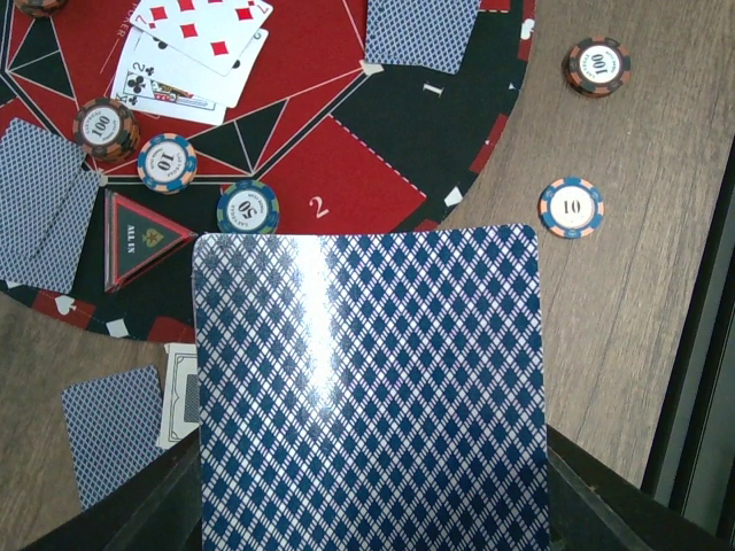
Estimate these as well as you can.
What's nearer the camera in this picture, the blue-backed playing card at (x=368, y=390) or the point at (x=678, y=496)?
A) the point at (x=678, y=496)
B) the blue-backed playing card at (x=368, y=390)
B) the blue-backed playing card at (x=368, y=390)
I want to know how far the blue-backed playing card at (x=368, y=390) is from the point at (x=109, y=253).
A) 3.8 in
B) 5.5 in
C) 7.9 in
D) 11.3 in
D) 11.3 in
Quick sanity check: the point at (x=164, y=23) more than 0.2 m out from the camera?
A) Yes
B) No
A) Yes
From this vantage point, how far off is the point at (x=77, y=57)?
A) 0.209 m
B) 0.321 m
B) 0.321 m
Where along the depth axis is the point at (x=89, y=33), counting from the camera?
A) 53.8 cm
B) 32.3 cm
B) 32.3 cm
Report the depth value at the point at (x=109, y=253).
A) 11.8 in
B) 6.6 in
A) 11.8 in
